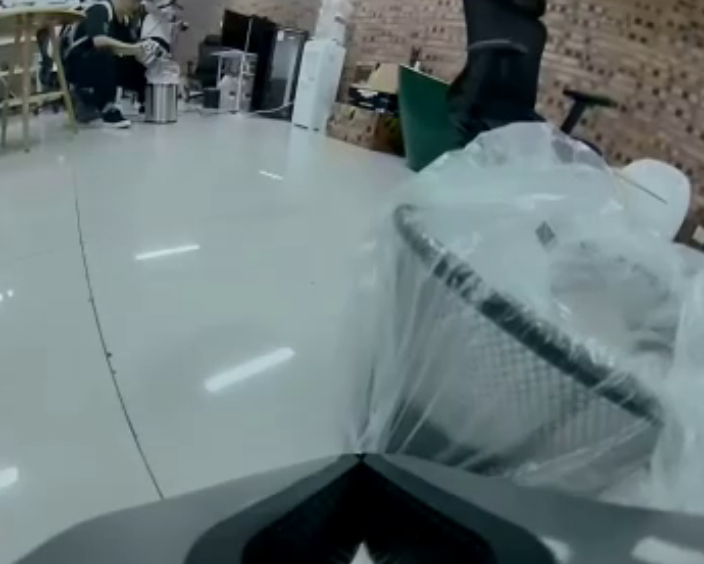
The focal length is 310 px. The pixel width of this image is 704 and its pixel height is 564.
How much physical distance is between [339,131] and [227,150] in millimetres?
1380

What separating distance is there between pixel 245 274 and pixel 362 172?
1159mm

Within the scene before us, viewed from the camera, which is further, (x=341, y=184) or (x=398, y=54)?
(x=398, y=54)

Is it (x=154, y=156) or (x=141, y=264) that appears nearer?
(x=141, y=264)

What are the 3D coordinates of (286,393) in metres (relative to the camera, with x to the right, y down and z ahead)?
(-0.078, 0.131, 0.348)

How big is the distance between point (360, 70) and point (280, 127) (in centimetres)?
83.4

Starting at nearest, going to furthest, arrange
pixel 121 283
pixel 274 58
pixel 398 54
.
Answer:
pixel 121 283 < pixel 398 54 < pixel 274 58

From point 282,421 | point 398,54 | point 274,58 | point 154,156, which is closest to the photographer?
point 282,421

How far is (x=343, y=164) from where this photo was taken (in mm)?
1617

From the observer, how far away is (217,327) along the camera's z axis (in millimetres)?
414

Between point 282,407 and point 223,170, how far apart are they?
3.436ft

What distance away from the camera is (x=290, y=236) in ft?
2.36

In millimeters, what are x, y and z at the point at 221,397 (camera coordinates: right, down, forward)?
(-150, 129, 322)

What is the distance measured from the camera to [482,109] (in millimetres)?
966

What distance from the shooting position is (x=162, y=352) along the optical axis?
354 millimetres

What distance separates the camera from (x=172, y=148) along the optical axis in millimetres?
1333

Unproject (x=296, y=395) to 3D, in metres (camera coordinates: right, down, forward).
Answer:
(-0.066, 0.134, 0.347)

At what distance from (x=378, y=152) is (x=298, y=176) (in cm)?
137.9

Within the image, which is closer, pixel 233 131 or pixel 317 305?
pixel 317 305

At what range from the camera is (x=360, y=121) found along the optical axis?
93.76 inches

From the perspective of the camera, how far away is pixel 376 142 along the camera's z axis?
237.7cm

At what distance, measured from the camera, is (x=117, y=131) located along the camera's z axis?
1618 mm

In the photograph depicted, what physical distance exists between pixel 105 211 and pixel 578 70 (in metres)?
2.54
